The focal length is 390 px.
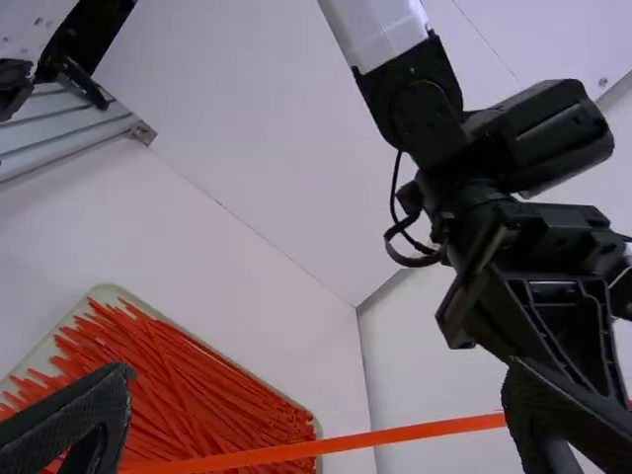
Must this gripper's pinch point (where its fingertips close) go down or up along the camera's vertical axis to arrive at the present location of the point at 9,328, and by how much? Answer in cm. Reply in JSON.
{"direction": "down", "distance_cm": 4.9}

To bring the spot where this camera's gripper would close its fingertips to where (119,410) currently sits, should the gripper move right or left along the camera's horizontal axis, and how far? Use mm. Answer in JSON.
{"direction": "left", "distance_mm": 47}

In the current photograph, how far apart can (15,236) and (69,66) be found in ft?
1.281

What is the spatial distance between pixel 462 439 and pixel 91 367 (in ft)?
1.658

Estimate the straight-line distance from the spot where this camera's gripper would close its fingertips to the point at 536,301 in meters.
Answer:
0.158

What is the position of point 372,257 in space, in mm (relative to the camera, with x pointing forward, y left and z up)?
(931, -133, -38)

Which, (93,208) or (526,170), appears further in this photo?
(93,208)

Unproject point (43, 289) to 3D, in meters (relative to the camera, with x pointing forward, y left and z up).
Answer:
(0.421, 0.300, -0.053)

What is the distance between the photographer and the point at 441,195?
0.891ft

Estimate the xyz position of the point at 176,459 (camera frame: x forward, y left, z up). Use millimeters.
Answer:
(379, 139, -215)

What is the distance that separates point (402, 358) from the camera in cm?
77.8

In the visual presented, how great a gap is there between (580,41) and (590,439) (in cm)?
89.9

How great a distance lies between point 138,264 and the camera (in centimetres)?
55.3

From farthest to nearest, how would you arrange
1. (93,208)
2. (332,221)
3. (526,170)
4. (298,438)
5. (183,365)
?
(332,221) → (93,208) → (298,438) → (183,365) → (526,170)

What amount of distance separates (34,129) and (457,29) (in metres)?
0.723

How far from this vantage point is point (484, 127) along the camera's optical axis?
0.847 feet

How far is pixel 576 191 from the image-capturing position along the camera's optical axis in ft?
2.329

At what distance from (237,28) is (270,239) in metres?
0.437

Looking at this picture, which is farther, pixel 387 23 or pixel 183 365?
pixel 183 365

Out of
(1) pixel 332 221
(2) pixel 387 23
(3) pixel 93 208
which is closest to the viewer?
(2) pixel 387 23

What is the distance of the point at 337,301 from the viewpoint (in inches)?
37.41

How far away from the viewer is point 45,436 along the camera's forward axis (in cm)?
6.7

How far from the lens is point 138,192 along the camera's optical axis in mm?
674

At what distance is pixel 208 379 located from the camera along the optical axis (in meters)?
0.484

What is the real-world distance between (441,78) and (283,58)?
1.876 ft

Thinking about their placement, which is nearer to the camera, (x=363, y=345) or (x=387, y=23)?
(x=387, y=23)

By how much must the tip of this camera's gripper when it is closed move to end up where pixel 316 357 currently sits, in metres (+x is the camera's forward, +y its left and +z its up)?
(0.619, 0.002, -0.180)
